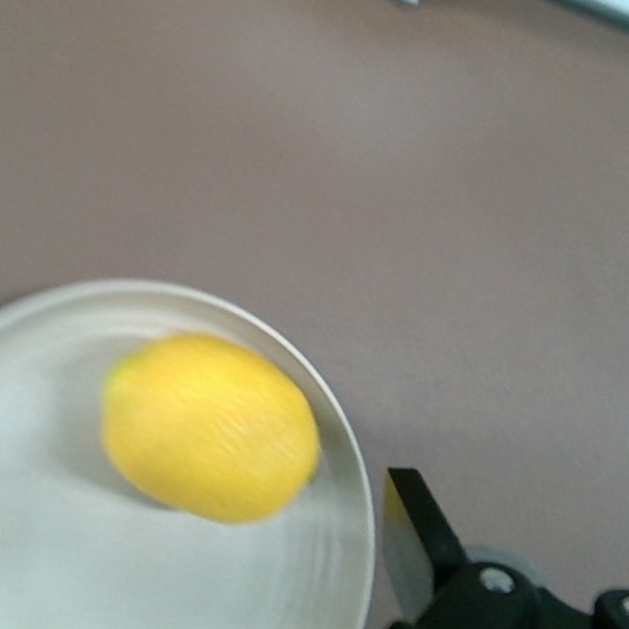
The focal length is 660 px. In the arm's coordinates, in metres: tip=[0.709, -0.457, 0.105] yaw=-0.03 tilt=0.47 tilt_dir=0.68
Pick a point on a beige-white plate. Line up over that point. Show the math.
Beige-white plate: at (108, 570)
Where the gripper would land: (143, 476)
Error right in the picture ≈ -0.003 m
Error up in the picture ≈ -0.038 m
Picture right, in the arm's axes = (cos(yaw), sin(yaw)) = (cos(-0.03), sin(-0.03)) = (1.000, -0.030)
Picture up, in the arm's axes = (-sin(yaw), cos(yaw)) = (0.030, 1.000)
Move = error right × picture right + error up × picture up = -0.003 × (1.000, -0.030) + (-0.038) × (0.030, 1.000) = (-0.004, -0.038) m
Goal = tip + move = (0.709, -0.457) + (-0.004, -0.038) = (0.705, -0.495) m
Distance to move = √((-0.004)² + (-0.038)²) = 0.038 m
Lined up to begin with (within 0.02 m)? 0.038 ≥ 0.02, so no
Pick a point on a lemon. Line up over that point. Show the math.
Lemon: at (210, 430)
Where the gripper would land: (143, 476)
Error right in the picture ≈ 0.018 m
Error up in the picture ≈ 0.015 m
Picture right, in the arm's axes = (cos(yaw), sin(yaw)) = (cos(-0.03), sin(-0.03)) = (1.000, -0.030)
Picture up, in the arm's axes = (-sin(yaw), cos(yaw)) = (0.030, 1.000)
Move = error right × picture right + error up × picture up = 0.018 × (1.000, -0.030) + 0.015 × (0.030, 1.000) = (0.018, 0.014) m
Goal = tip + move = (0.709, -0.457) + (0.018, 0.014) = (0.727, -0.443) m
Distance to move = √(0.018² + 0.014²) = 0.023 m
Lined up to begin with (within 0.02 m)? 0.023 ≥ 0.02, so no
